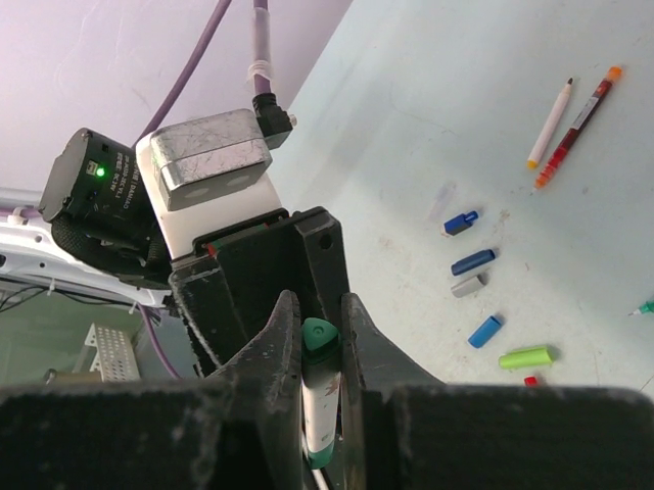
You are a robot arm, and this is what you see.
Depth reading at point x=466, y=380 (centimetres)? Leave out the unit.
39.1
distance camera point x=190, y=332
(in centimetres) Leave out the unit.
20.0
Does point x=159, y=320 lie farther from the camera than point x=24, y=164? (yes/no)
Yes.
